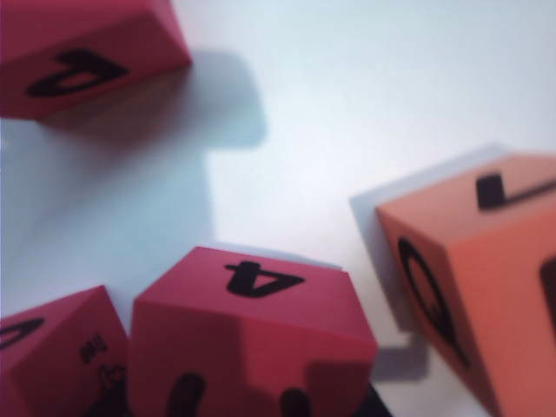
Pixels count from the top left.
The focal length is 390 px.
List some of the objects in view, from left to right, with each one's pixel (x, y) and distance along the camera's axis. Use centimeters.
1. red cube: [56, 55], 7.3 cm
2. red cube: [58, 358], 9.3 cm
3. red cube: [220, 333], 7.8 cm
4. orange cube: [474, 251], 7.8 cm

